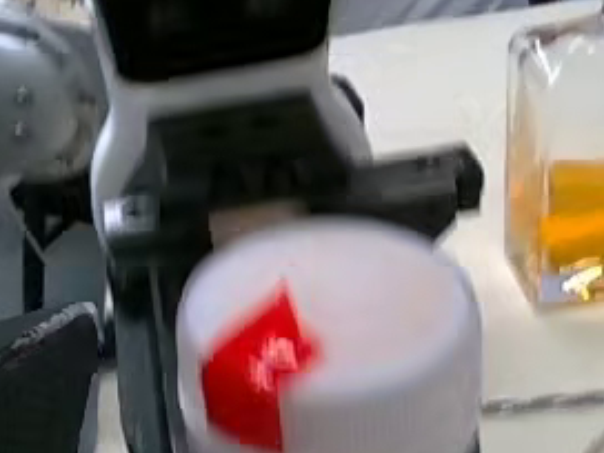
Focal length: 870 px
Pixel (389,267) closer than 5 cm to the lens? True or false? false
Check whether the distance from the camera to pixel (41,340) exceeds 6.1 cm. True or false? true
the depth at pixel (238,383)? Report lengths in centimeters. Its depth is about 8.6 cm.
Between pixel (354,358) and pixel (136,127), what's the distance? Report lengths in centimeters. roughly 9.4 cm
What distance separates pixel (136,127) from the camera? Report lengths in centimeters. Estimated at 16.9 cm.
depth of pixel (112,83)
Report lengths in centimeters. Approximately 16.4 cm.
